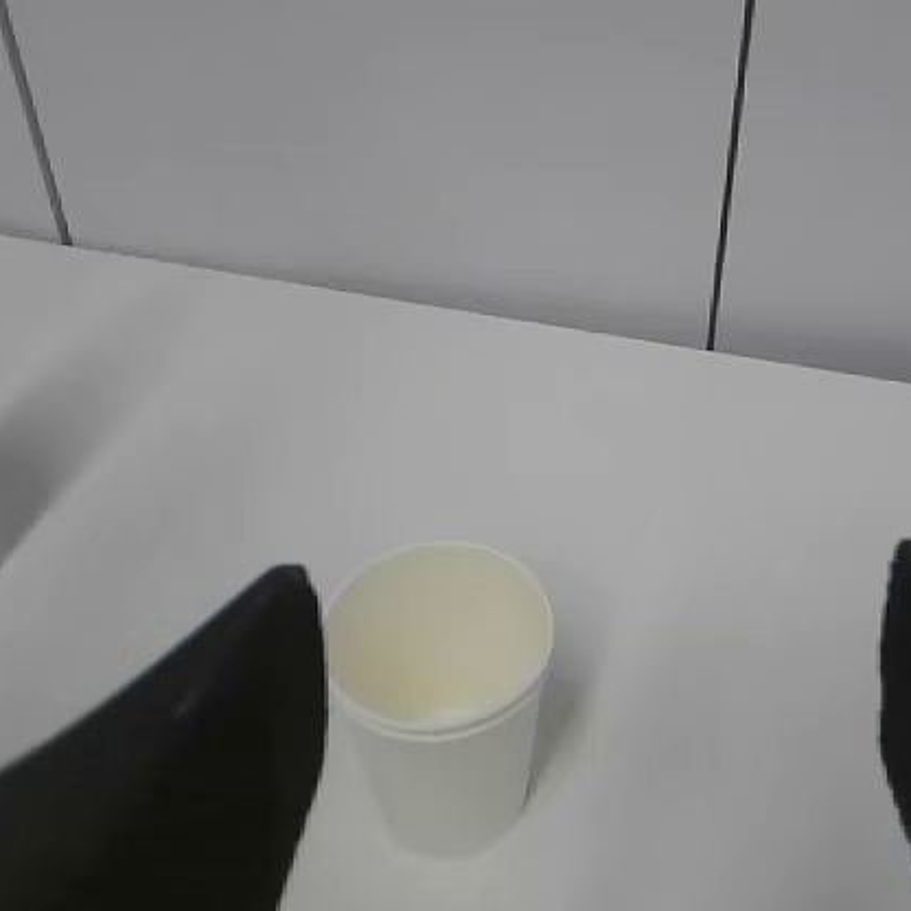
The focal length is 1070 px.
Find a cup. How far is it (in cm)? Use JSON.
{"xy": [439, 690], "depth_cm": 40.8}
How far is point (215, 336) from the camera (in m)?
0.603
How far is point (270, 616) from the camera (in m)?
0.102
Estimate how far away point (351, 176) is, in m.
0.614
